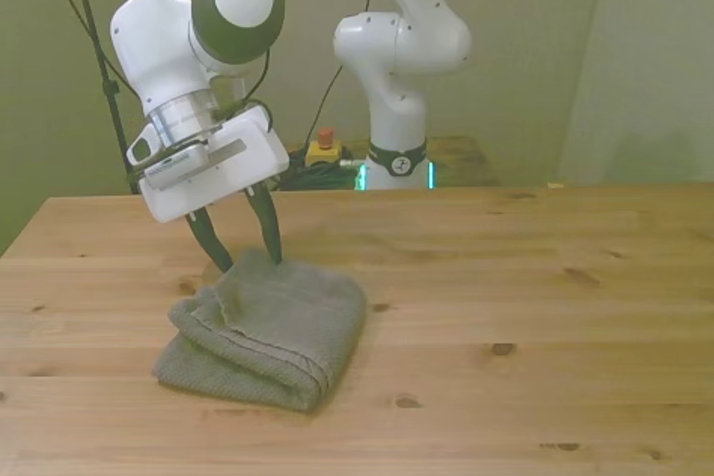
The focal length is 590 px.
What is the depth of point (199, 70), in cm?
70.9
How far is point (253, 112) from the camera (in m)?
0.683
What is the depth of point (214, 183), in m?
0.716
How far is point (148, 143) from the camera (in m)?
0.715
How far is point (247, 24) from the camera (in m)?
0.617
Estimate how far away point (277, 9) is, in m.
0.633
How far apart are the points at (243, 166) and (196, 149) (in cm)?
5.9
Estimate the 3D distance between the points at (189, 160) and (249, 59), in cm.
15.1
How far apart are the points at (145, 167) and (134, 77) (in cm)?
11.1
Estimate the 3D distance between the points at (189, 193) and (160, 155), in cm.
5.7
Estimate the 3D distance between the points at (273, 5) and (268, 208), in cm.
23.0
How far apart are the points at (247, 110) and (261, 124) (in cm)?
2.3
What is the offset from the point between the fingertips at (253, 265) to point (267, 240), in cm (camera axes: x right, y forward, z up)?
2.0, -3.3, 3.3
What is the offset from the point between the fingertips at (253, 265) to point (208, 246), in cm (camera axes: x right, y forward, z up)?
-5.8, 0.4, 2.5
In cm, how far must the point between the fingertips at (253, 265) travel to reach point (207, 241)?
6.7
